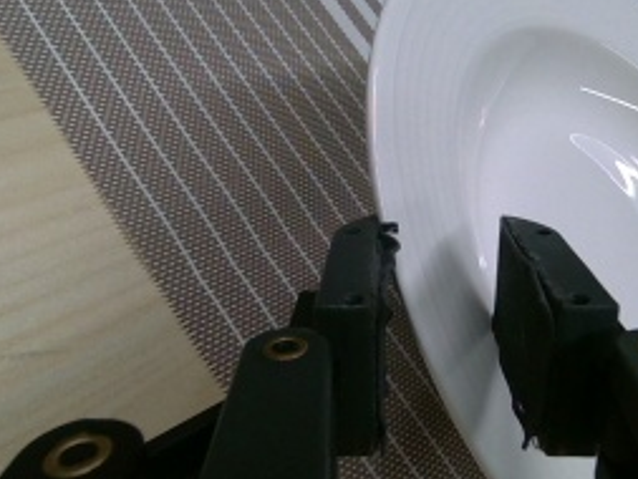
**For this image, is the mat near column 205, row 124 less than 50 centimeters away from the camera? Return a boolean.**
true

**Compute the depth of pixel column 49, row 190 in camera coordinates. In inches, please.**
The camera is 7.0 inches from pixel column 49, row 190.

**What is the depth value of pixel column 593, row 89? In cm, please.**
19.0 centimeters, roughly.

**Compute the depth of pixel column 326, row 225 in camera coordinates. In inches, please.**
That's 8.5 inches.

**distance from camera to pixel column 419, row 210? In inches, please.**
4.2 inches, roughly.

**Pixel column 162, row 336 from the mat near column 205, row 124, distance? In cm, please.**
It's about 8.6 centimeters.

